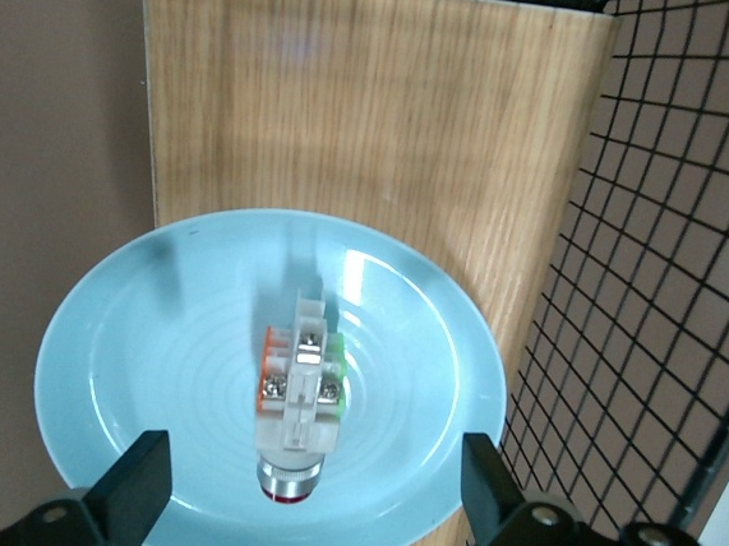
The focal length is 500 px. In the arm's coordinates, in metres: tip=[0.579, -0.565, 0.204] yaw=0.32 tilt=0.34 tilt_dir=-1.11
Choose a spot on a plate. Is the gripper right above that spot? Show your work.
Plate: at (127, 345)
Where the gripper would land: (316, 432)
Offset right in the image ≈ -0.075 m
Offset up in the image ≈ 0.019 m
Image right, in the arm's axes = (cos(yaw), sin(yaw)) = (cos(0.32), sin(0.32)) = (0.949, 0.315)
Image up, in the arm's axes = (-sin(yaw), cos(yaw)) = (-0.315, 0.949)
Move = offset right * image right + offset up * image up = -0.075 * (0.949, 0.315) + 0.019 * (-0.315, 0.949) = (-0.077, -0.006) m
Target = tip + move = (0.579, -0.565) + (-0.077, -0.006) = (0.502, -0.571) m
Distance to move = sqrt((-0.077)^2 + (-0.006)^2) = 0.077 m
Lined up (within 0.02 m)? 0.077 >= 0.02, so no
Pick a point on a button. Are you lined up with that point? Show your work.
Button: at (300, 394)
Where the gripper would land: (316, 432)
Offset right in the image ≈ -0.005 m
Offset up in the image ≈ 0.016 m
Image right, in the arm's axes = (cos(yaw), sin(yaw)) = (cos(0.32), sin(0.32)) = (0.949, 0.315)
Image up, in the arm's axes = (-sin(yaw), cos(yaw)) = (-0.315, 0.949)
Move = offset right * image right + offset up * image up = -0.005 * (0.949, 0.315) + 0.016 * (-0.315, 0.949) = (-0.010, 0.014) m
Target = tip + move = (0.579, -0.565) + (-0.010, 0.014) = (0.569, -0.551) m
Distance to move = sqrt((-0.010)^2 + 0.014^2) = 0.017 m
Lined up (within 0.02 m)? 0.017 < 0.02, so yes
